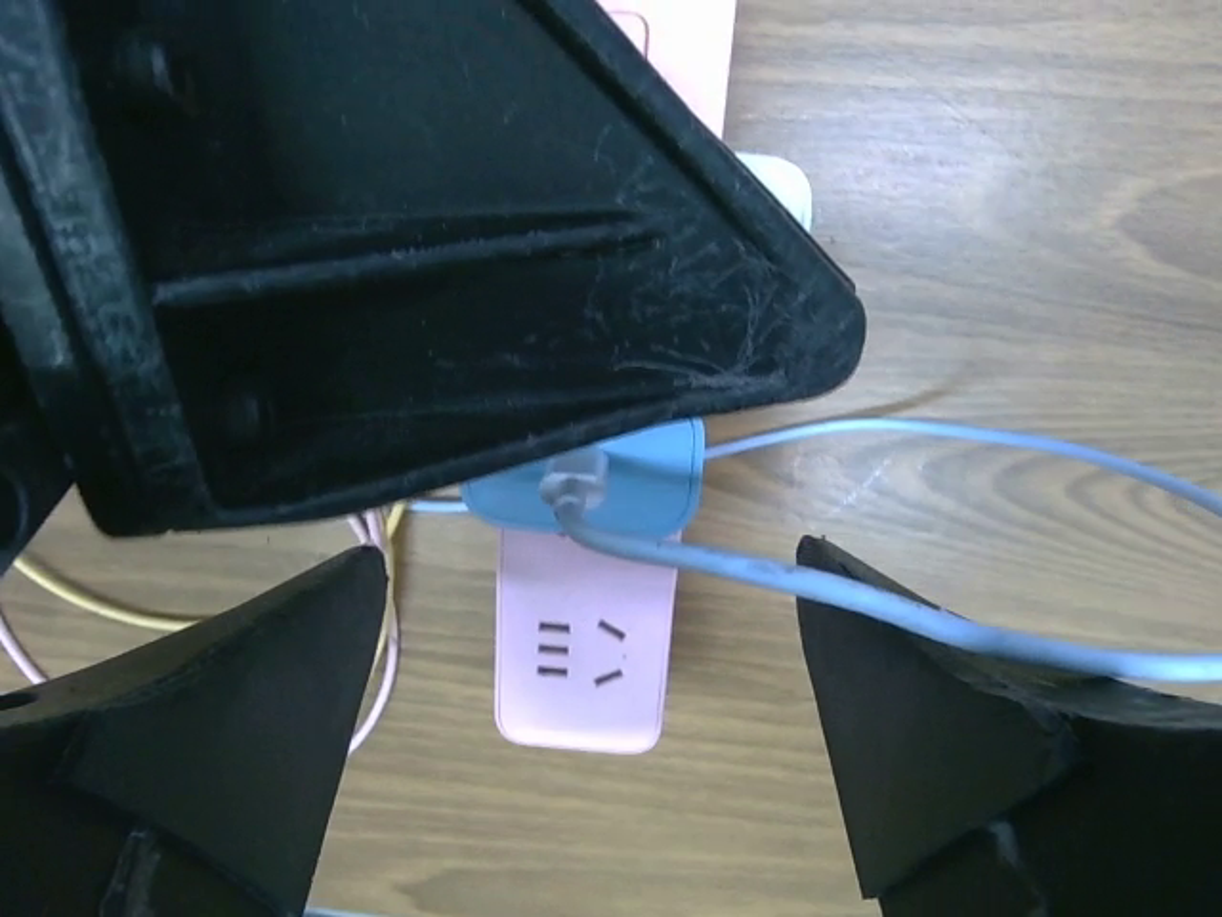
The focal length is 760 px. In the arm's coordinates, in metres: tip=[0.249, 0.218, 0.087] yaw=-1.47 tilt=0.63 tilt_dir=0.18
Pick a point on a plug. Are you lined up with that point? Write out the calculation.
Plug: pixel (575, 480)
Spot straight below the gripper: (609, 481)
Gap right in the image ≈ 0.000 m
Gap up in the image ≈ 0.023 m
Image right, in the arm's axes = (cos(yaw), sin(yaw)) = (cos(-1.47), sin(-1.47)) = (0.101, -0.995)
Image up, in the arm's axes = (-sin(yaw), cos(yaw)) = (0.995, 0.101)
Move = gap right × image right + gap up × image up = 0.000 × (0.101, -0.995) + 0.023 × (0.995, 0.101) = (0.023, 0.002) m
Goal = tip + move = (0.249, 0.218) + (0.023, 0.002) = (0.272, 0.220) m
Distance to move = √(0.023² + 0.002²) = 0.023 m
Lined up (within 0.02 m)? 0.023 ≥ 0.02, so no
